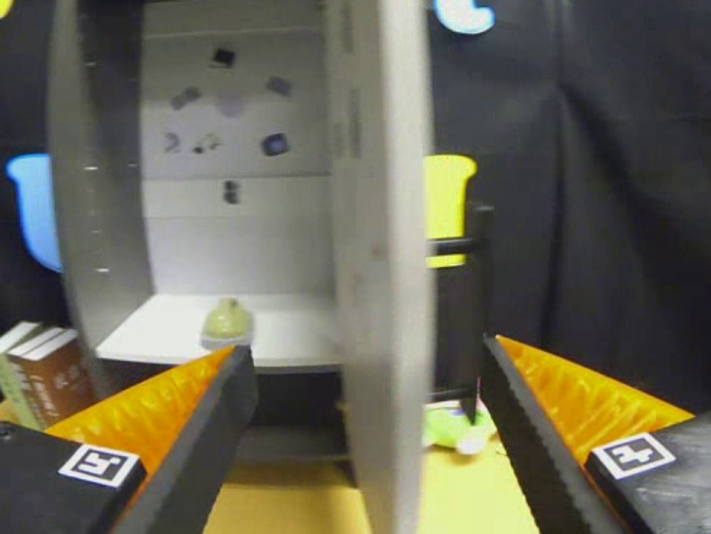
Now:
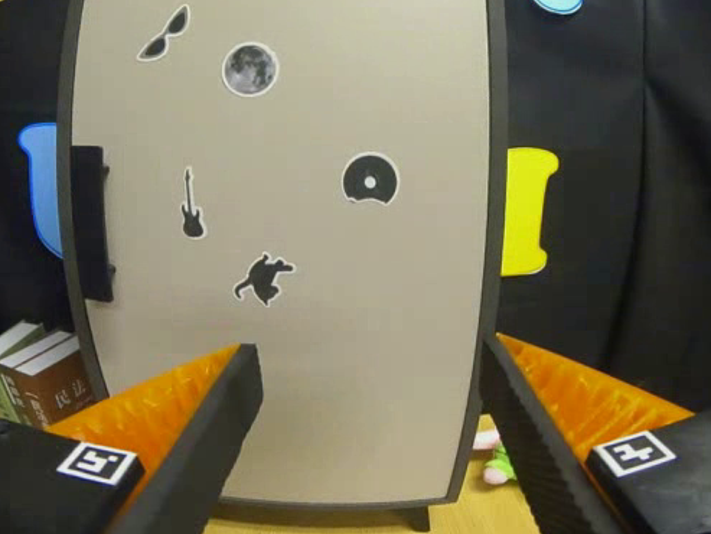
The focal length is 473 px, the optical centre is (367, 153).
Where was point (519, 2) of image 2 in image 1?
[433, 25]
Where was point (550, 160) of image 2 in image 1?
[467, 165]
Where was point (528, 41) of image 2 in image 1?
[443, 60]
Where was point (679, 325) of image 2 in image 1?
[605, 309]
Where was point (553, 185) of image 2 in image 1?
[471, 187]
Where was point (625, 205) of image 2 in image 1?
[545, 202]
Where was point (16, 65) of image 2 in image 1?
out of view
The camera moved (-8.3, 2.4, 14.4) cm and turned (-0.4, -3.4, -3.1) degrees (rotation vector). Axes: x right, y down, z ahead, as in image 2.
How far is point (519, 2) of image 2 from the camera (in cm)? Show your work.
In image 1: (433, 25)
Lens distortion: too large to triangulate
Estimated depth ≈ 92.7 cm
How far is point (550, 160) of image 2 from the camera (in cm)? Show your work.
In image 1: (467, 165)
Lens distortion: too large to triangulate
Estimated depth ≈ 94.6 cm
